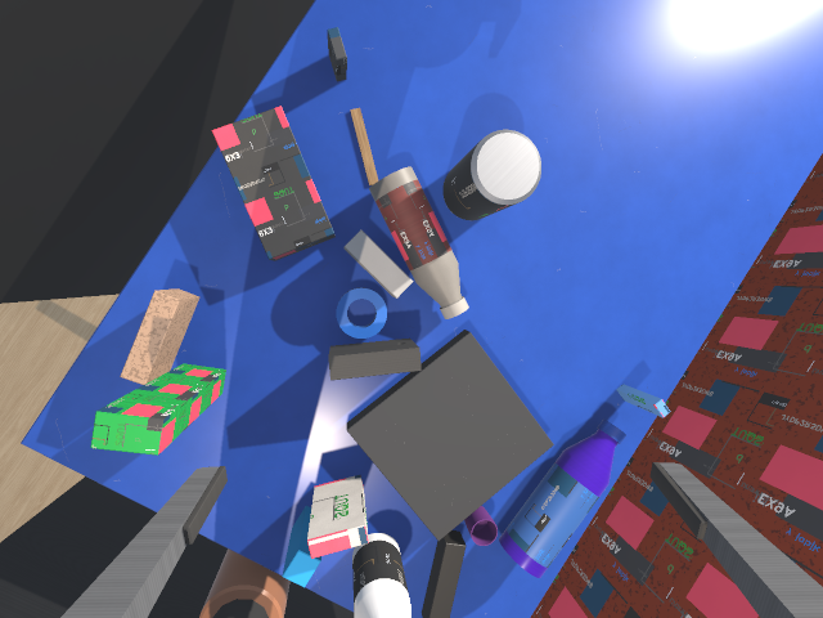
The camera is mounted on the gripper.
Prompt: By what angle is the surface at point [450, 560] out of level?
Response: approximately 1°

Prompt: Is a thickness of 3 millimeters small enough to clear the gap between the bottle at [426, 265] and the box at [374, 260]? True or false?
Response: true

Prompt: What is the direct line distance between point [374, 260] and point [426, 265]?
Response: approximately 54 millimeters

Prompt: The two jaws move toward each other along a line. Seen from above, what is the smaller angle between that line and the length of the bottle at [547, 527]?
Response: approximately 52°

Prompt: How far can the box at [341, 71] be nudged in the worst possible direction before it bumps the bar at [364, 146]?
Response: approximately 32 millimeters

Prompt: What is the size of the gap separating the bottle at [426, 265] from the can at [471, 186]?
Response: approximately 23 millimeters

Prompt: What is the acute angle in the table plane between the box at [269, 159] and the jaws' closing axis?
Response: approximately 68°

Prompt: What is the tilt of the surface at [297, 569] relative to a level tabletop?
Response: approximately 1°

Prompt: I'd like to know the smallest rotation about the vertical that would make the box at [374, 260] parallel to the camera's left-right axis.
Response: approximately 45°

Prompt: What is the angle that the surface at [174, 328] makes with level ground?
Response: approximately 89°

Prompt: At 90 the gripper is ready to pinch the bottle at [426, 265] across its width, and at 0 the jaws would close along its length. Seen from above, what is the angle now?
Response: approximately 63°

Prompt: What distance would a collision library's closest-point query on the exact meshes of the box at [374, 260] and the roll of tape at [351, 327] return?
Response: approximately 10 millimeters

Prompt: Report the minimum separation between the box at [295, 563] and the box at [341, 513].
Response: approximately 11 millimeters

